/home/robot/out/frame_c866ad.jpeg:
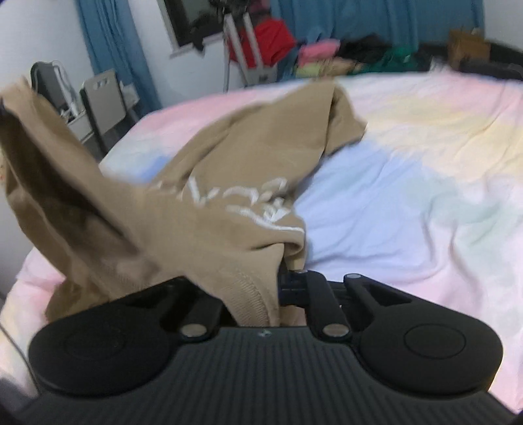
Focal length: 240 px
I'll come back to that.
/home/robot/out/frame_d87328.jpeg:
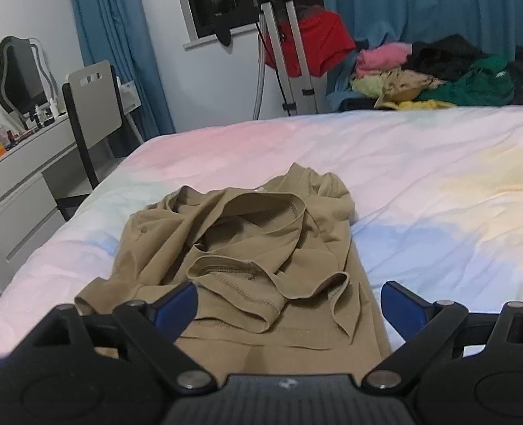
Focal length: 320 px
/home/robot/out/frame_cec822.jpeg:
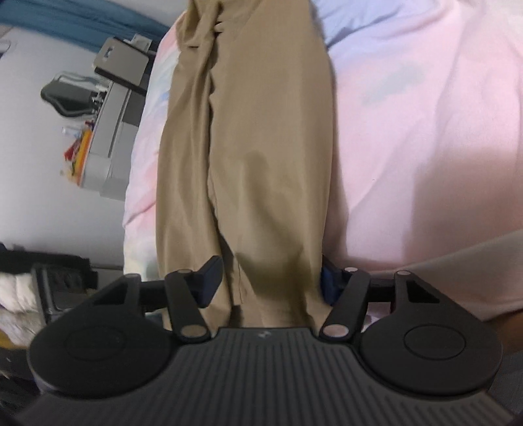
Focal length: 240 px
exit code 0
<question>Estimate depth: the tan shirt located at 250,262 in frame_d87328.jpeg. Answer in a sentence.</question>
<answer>The camera is 25.7 centimeters from the tan shirt located at 250,262 in frame_d87328.jpeg.</answer>
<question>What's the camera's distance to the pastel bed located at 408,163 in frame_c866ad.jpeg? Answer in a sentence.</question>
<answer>It's about 25.9 centimeters away.</answer>
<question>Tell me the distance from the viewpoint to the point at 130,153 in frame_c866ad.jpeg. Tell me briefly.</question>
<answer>Roughly 49.6 centimeters.</answer>
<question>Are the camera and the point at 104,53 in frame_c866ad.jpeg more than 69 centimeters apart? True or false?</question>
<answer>True</answer>
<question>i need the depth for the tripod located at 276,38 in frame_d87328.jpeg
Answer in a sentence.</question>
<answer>It's about 98.6 centimeters away.</answer>
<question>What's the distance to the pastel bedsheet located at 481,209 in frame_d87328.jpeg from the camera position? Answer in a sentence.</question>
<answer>It's about 30.0 centimeters away.</answer>
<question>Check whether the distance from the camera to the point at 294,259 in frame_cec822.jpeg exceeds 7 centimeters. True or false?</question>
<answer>True</answer>
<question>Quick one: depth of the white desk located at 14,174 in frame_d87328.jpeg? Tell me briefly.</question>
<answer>Looks like 96.4 centimeters.</answer>
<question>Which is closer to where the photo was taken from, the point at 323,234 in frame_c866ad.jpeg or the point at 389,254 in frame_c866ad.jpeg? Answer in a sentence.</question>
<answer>The point at 389,254 in frame_c866ad.jpeg is nearer the lens.</answer>
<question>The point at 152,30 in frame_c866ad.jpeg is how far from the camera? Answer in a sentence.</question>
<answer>The depth is 134.0 centimeters.</answer>
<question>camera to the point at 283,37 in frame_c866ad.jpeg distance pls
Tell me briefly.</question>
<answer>Looks like 104.9 centimeters.</answer>
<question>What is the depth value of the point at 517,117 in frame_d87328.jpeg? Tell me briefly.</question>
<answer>43.2 centimeters, roughly.</answer>
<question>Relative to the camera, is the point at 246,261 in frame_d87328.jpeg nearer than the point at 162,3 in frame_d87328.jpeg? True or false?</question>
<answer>True</answer>
